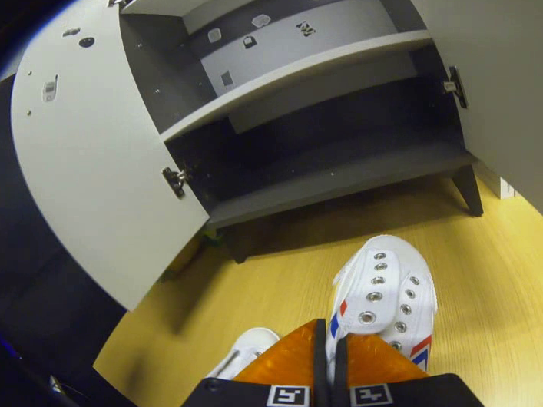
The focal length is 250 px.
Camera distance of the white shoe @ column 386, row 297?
11.5 cm.

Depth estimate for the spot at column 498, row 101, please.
12.5 cm.

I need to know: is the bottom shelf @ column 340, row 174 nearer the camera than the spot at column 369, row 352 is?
No.

